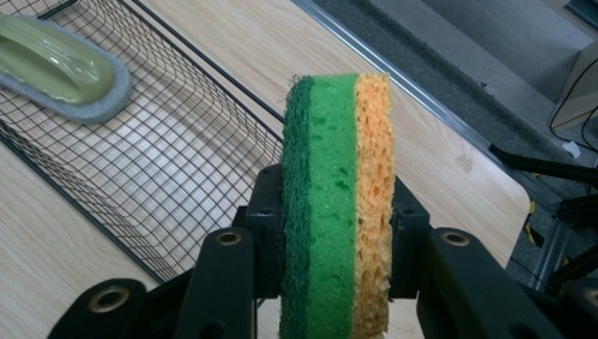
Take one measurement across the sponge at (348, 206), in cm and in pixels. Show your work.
Actual size ≈ 2.5 cm
Edges: (283, 206), (389, 207)
Size in pixels = √((389 − 283)² + (207 − 206)²) = 106 px
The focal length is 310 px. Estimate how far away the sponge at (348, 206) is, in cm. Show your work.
Distance from the camera = focal length × actual size / size in pixels = 310 × 2.5 / 106 = 7.3 cm
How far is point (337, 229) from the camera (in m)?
0.069
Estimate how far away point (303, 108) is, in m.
0.075
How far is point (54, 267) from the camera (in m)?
0.264
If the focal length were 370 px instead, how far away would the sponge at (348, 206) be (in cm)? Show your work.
Distance from the camera = focal length × actual size / size in pixels = 370 × 2.5 / 106 = 8.7 cm
